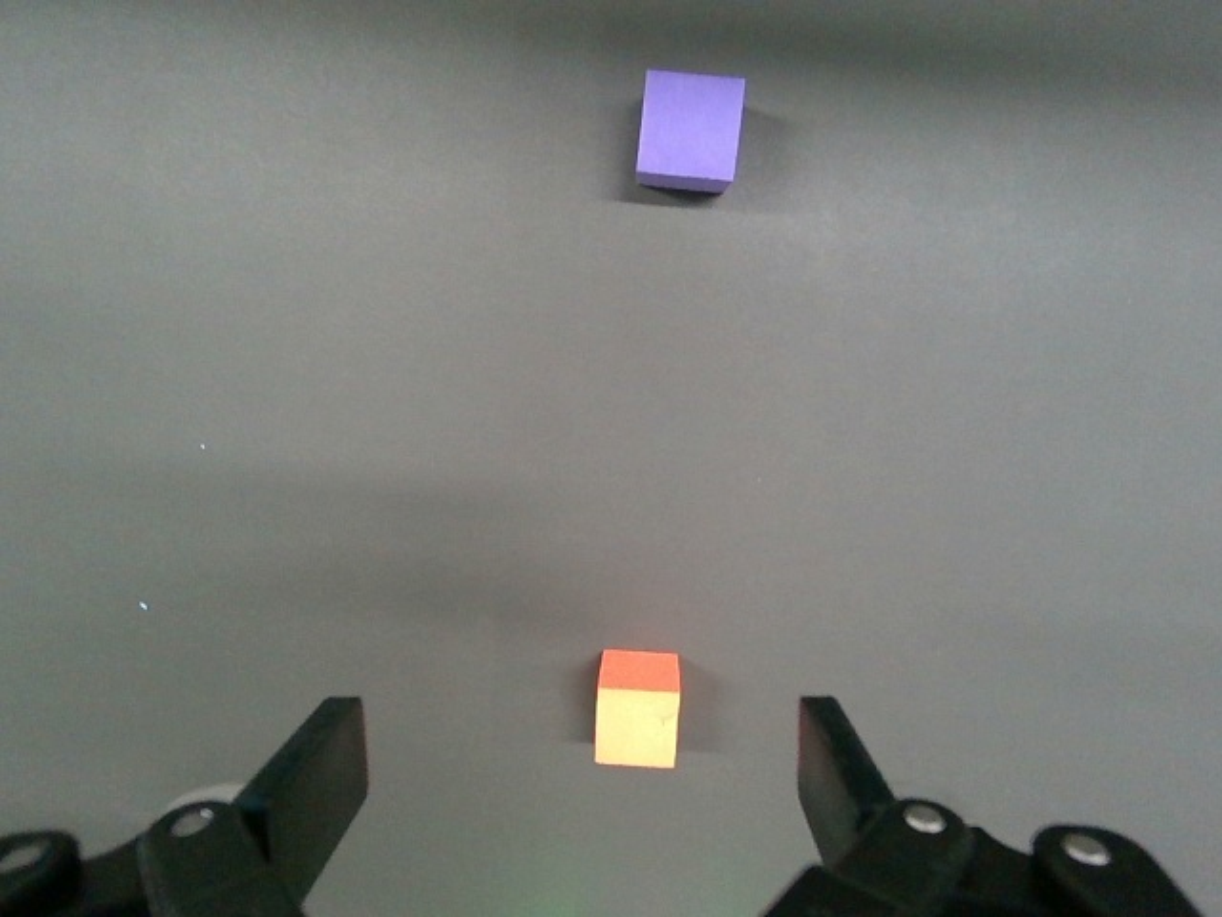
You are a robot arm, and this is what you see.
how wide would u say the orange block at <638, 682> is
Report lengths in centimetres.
6.0 centimetres

